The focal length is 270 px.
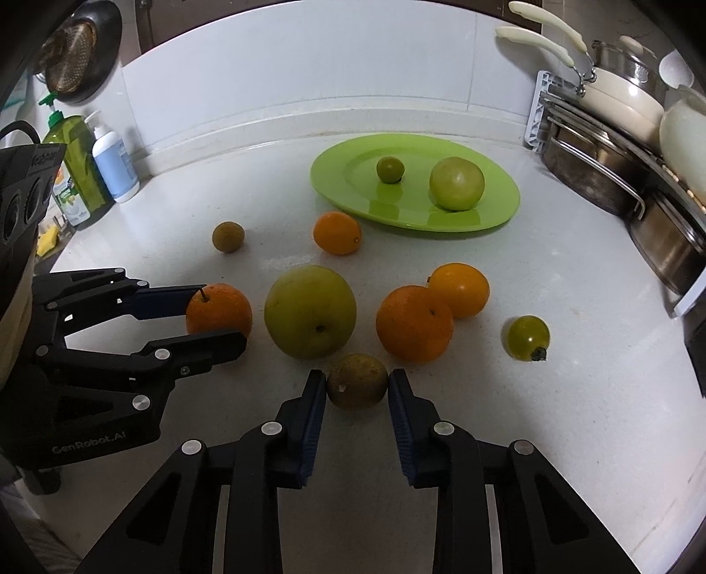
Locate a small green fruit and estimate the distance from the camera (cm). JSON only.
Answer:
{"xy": [391, 169], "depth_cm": 24.0}

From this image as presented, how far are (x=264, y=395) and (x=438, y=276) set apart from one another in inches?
4.79

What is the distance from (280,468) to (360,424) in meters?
0.070

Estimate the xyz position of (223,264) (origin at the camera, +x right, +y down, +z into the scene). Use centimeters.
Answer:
(-10.9, -3.1, 20.2)

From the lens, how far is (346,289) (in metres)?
0.134

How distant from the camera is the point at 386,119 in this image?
0.359m

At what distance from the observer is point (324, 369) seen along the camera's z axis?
148 millimetres

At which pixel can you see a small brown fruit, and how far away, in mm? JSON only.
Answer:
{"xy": [358, 387], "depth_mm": 109}

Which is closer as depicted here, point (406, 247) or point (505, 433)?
point (505, 433)

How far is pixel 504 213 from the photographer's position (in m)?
0.206

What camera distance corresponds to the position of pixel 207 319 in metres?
0.123

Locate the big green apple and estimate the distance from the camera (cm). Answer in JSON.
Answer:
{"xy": [310, 311], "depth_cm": 12.1}

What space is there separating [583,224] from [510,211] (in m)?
0.145

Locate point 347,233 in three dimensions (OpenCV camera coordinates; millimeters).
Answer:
(-7, -48, 184)

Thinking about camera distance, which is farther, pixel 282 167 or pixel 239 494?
pixel 282 167

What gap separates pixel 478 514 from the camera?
0.139 feet

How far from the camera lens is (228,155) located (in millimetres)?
360

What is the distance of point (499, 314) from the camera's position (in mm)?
165

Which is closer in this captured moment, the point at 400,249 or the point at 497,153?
the point at 400,249

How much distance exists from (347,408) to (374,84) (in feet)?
1.439
